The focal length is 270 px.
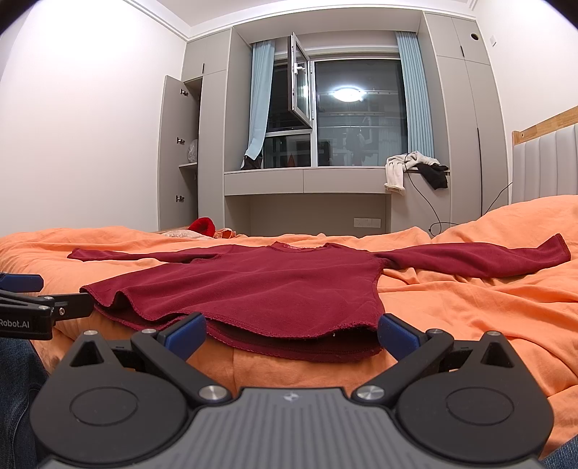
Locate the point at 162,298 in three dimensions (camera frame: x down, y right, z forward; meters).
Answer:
(0.057, -0.157, 0.288)

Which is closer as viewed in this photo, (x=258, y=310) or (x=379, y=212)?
(x=258, y=310)

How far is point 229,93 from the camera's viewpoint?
2.14m

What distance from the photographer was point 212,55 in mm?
2059

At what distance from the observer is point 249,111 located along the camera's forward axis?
8.216 ft

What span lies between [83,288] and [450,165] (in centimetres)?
214.9

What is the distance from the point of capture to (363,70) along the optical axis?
2.47 metres

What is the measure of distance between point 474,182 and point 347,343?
2.04 meters

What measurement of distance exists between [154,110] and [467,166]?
268.1 centimetres

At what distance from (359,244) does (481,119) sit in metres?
1.83

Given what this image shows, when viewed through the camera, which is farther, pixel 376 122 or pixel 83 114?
pixel 376 122

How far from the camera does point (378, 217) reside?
94.58 inches

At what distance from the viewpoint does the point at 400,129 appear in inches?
99.81

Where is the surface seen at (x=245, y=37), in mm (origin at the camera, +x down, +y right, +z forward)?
(-2323, -525, 2172)

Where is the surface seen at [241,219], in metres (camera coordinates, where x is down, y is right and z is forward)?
(-0.307, -0.497, 2.528)

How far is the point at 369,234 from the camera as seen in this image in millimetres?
2443

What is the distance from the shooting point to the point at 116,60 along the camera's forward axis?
137.8 cm

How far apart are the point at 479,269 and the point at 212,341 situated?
45.8cm

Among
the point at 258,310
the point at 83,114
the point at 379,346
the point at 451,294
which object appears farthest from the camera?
the point at 83,114

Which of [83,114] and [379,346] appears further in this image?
[83,114]

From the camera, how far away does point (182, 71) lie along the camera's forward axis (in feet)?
7.08

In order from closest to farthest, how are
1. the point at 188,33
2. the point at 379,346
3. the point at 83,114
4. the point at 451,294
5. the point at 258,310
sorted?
1. the point at 379,346
2. the point at 258,310
3. the point at 451,294
4. the point at 83,114
5. the point at 188,33

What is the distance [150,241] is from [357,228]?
6.575 feet
